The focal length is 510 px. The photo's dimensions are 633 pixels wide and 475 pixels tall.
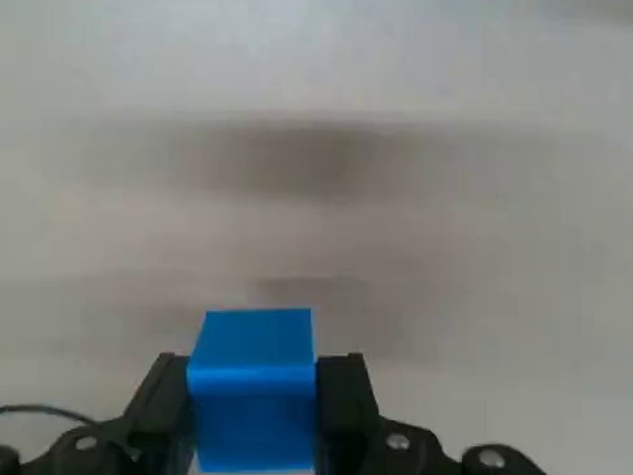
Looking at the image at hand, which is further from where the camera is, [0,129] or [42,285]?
[42,285]

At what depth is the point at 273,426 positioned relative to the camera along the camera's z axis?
13.0 cm

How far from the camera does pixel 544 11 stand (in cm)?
19.1

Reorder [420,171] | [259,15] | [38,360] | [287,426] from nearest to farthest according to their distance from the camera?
[287,426] → [259,15] → [420,171] → [38,360]

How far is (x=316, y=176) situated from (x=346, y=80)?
0.040 metres

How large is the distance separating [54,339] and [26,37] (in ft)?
0.432

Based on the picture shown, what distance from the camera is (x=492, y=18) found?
0.191m

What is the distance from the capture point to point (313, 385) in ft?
0.414

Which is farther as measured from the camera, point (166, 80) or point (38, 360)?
point (38, 360)

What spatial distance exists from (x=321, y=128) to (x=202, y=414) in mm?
119

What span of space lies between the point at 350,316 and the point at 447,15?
13.1 cm

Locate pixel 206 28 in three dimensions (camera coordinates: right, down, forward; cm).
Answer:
(-4.2, -8.0, 18.7)

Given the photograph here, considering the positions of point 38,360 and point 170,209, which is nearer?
point 170,209

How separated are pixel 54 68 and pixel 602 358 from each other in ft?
0.885

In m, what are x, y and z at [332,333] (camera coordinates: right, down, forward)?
(0.007, 0.043, 0.232)

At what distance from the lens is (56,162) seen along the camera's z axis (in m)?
0.201

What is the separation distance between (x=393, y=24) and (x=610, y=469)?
0.240 meters

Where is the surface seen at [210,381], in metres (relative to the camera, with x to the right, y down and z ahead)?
(-0.026, 0.035, 0.124)

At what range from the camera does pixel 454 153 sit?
0.207 meters

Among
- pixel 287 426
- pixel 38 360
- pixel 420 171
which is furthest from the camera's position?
pixel 38 360

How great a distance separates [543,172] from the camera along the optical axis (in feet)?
0.692

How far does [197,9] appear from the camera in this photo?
0.185m

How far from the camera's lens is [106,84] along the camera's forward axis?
0.631ft
